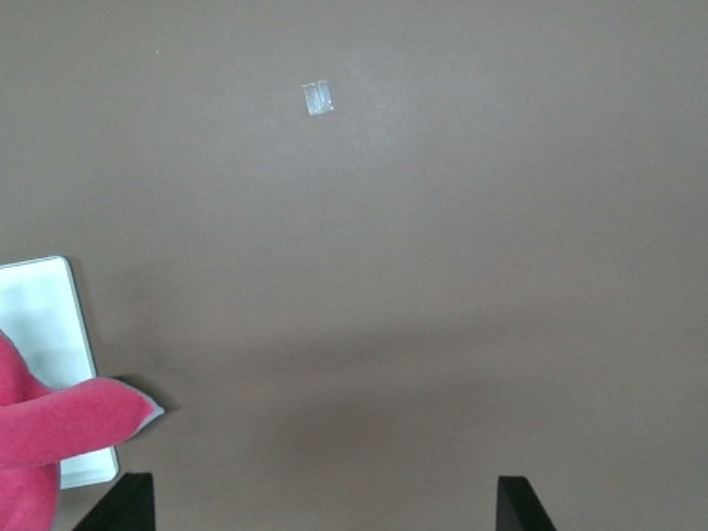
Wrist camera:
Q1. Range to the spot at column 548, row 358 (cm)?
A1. 59.2 cm

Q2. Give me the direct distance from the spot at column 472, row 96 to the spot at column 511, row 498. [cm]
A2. 48.9 cm

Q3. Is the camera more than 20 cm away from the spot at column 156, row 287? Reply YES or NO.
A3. YES

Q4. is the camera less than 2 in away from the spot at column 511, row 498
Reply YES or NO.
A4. NO

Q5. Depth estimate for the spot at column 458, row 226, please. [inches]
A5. 22.8 in

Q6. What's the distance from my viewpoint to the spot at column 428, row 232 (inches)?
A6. 22.8 in

